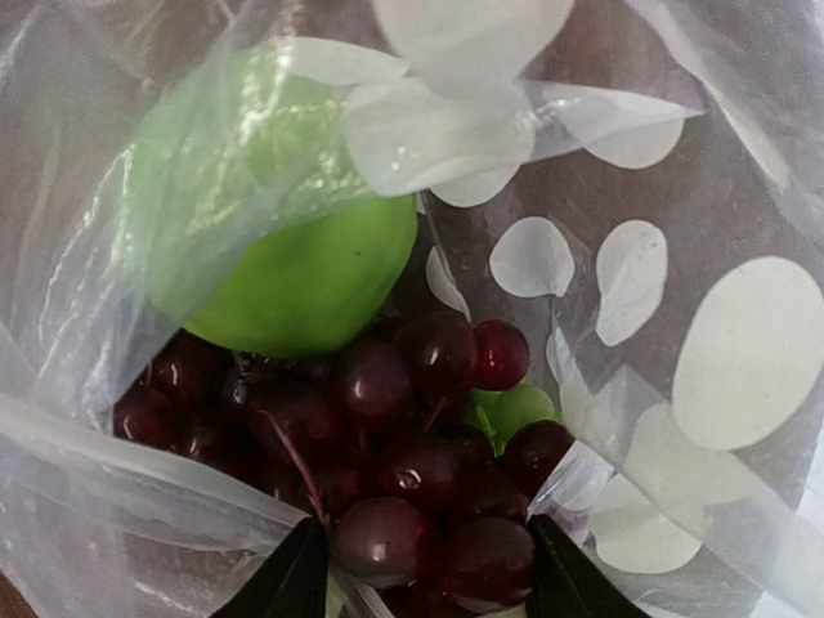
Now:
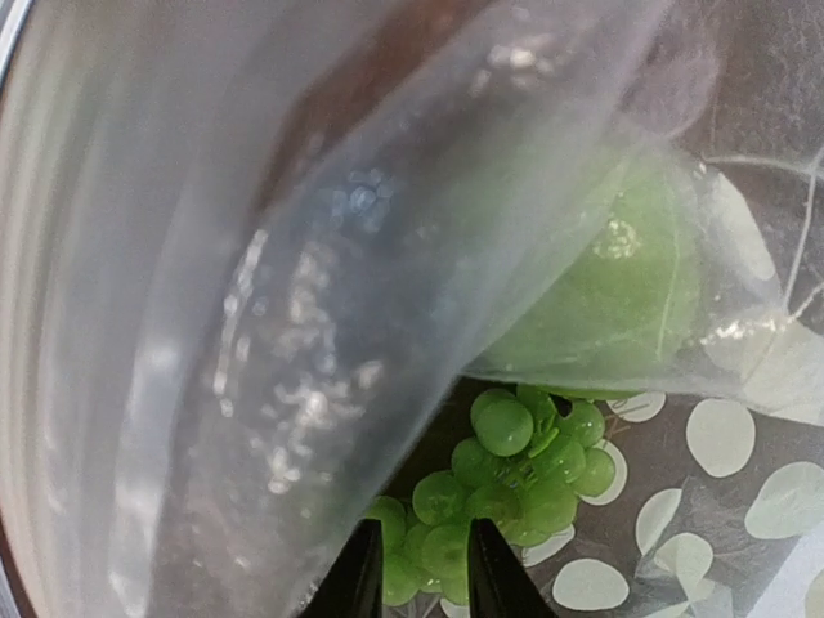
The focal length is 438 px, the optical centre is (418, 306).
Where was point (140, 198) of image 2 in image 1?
out of view
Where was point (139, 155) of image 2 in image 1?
out of view
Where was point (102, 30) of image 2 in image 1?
out of view
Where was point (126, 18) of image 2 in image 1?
out of view
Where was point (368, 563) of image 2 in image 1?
on the gripper
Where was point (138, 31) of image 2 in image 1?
out of view
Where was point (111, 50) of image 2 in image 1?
out of view
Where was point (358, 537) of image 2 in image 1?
on the gripper
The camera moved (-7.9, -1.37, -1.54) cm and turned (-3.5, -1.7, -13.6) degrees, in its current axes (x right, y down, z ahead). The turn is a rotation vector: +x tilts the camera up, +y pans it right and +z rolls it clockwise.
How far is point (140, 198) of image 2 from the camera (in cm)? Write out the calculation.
Same point in image 1: out of view, so can't triangulate
Estimated depth ≈ 12.9 cm
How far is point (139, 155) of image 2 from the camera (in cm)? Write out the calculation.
Same point in image 1: out of view, so can't triangulate
Estimated depth ≈ 12.6 cm
